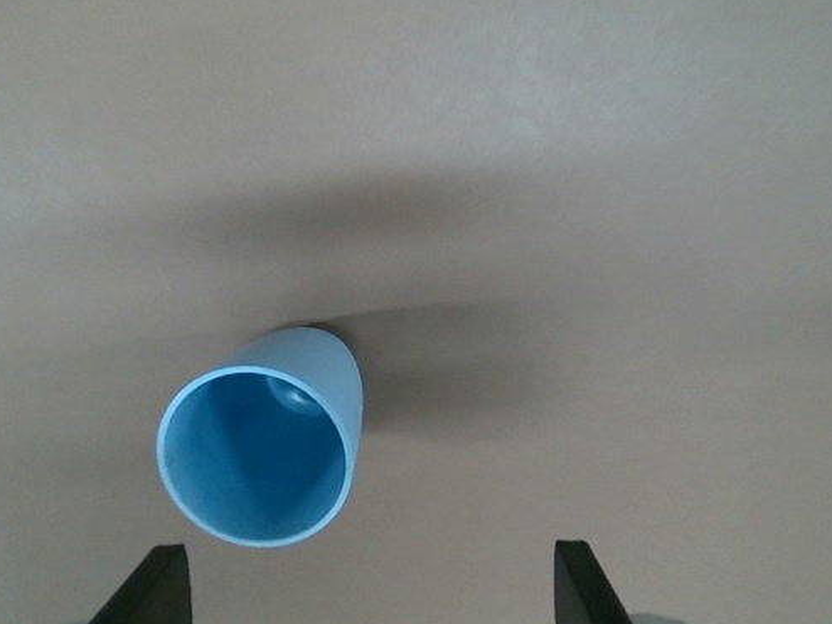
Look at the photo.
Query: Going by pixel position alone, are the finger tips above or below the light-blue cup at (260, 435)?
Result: below
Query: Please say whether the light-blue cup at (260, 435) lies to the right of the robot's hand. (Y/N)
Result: N
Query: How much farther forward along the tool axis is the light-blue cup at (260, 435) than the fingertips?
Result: 17.1 centimetres
